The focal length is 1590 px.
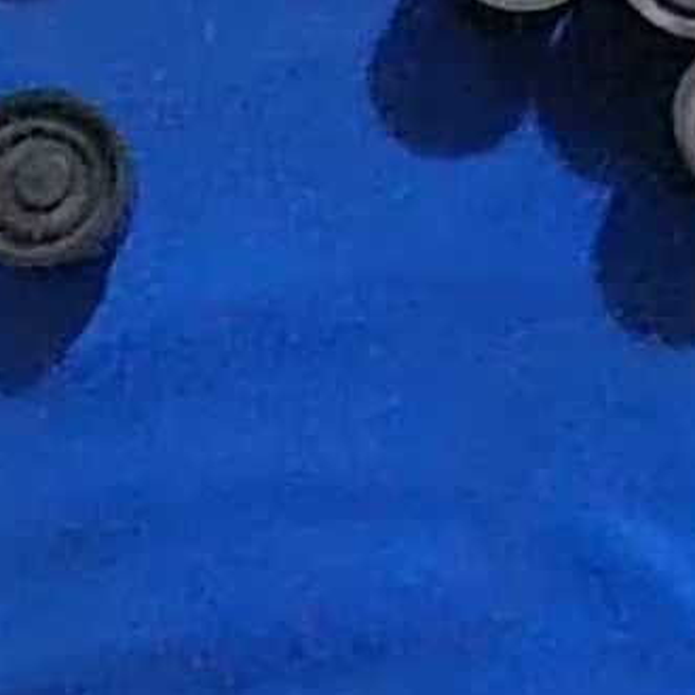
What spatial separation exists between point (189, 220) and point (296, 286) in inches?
1.08

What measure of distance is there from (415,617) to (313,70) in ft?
0.392

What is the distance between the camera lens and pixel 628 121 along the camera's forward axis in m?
0.344

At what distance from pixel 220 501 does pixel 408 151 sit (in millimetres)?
86

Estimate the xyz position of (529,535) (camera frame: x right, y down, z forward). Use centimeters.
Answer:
(3.8, 3.9, 34.4)

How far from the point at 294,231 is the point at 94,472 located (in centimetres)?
6.7

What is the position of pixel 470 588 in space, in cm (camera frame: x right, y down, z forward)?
(2.6, 5.0, 34.4)

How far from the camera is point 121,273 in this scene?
343 mm

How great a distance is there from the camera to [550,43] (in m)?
0.344

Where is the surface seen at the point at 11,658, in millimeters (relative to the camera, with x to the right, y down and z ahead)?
(-69, 63, 336)

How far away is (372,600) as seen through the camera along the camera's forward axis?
0.343 metres

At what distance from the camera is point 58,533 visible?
13.38 inches

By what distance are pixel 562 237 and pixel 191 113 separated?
86 millimetres

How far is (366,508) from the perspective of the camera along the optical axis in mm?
345

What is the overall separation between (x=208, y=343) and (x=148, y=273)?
0.020 meters

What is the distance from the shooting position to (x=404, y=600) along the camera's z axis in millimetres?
343

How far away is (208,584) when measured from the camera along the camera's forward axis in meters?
0.341

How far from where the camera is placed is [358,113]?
34.7 cm
